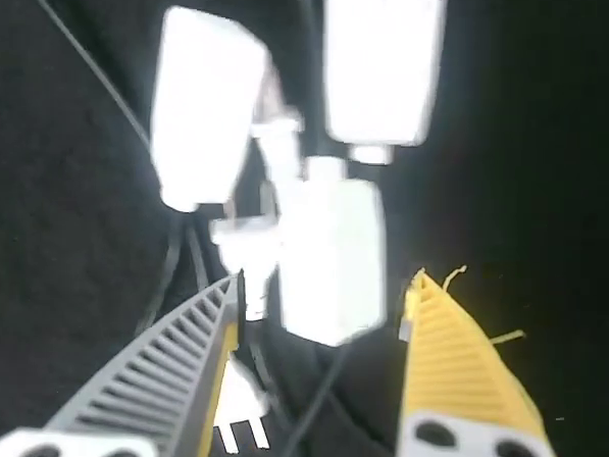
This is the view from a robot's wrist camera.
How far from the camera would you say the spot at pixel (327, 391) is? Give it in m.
Close to 0.176 metres.

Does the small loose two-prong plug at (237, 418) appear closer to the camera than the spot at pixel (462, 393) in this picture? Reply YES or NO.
NO.

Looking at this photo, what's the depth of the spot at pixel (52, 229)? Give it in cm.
Looks like 15.4 centimetres.

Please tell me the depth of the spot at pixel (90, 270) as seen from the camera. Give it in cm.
15.8 centimetres or so.

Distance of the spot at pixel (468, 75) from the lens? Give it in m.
That's 0.145 metres.

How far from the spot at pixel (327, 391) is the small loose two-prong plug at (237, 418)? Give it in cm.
About 3.5 centimetres.

